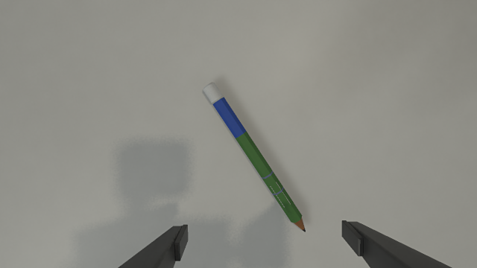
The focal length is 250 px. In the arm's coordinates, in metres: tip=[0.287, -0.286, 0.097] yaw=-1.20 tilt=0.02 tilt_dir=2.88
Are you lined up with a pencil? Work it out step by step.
Pencil: pixel (253, 154)
Going straight down, the gripper lands at: (254, 178)
Error right in the image ~ -0.001 m
Error up in the image ~ 0.020 m
Image right, in the arm's axes = (cos(yaw), sin(yaw)) = (cos(-1.20), sin(-1.20)) = (0.362, -0.932)
Image up, in the arm's axes = (-sin(yaw), cos(yaw)) = (0.932, 0.362)
Move = error right * image right + error up * image up = -0.001 * (0.362, -0.932) + 0.020 * (0.932, 0.362) = (0.018, 0.008) m
Target = tip + move = (0.287, -0.286) + (0.018, 0.008) = (0.305, -0.278) m
Distance to move = sqrt(0.018**2 + 0.008**2) = 0.01970 m
Lined up (within 0.02 m)? 0.01970 < 0.02, so yes
